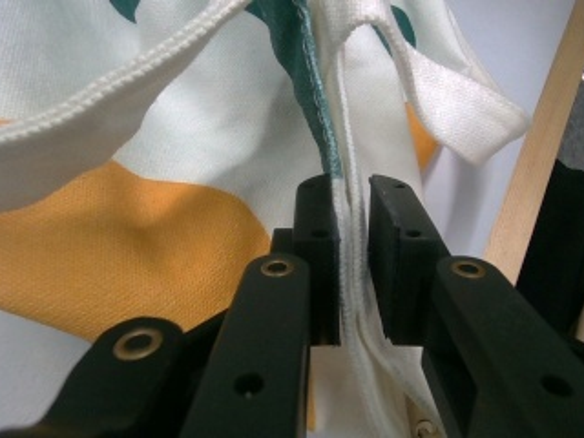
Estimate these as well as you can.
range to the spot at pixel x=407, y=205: 4 inches
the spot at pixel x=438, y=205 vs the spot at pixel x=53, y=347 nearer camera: The spot at pixel x=53, y=347
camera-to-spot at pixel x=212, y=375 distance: 2 inches
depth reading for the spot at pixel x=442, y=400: 3 inches
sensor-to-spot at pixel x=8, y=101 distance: 7 inches
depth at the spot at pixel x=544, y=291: 11 inches
